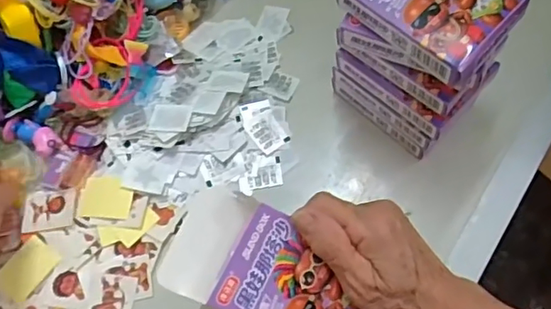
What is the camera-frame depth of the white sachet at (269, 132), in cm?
42.6
